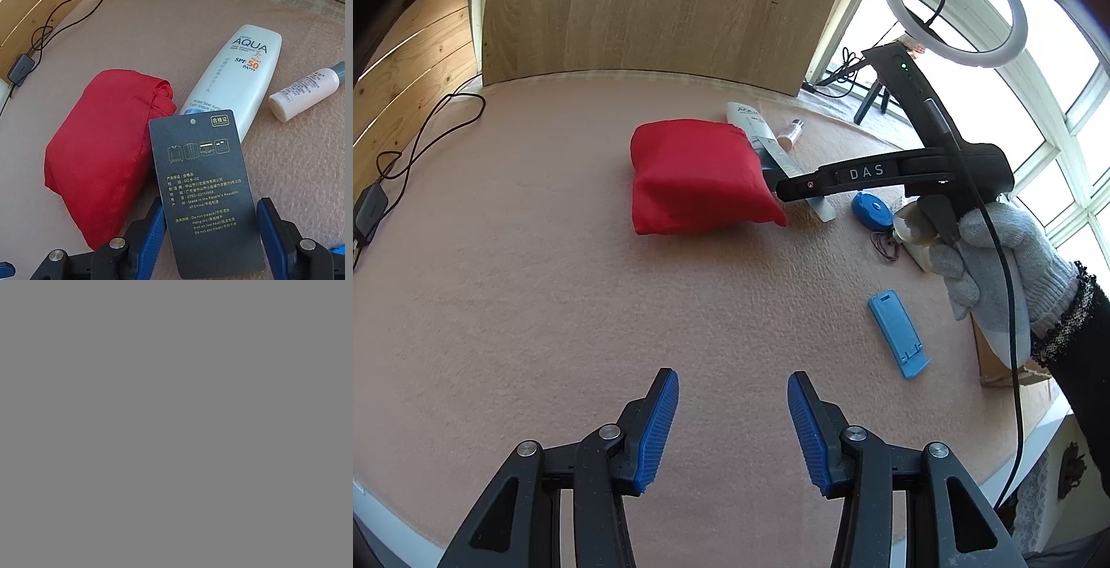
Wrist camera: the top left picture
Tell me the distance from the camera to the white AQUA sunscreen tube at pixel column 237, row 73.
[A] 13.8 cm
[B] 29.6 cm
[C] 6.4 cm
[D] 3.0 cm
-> A
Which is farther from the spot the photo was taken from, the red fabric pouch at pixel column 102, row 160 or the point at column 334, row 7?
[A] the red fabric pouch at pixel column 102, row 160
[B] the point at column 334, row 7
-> B
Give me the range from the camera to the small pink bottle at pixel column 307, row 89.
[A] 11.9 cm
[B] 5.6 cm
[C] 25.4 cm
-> A
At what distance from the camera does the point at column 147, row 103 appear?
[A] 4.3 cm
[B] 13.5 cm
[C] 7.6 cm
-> B
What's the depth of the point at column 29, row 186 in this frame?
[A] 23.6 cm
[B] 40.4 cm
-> A
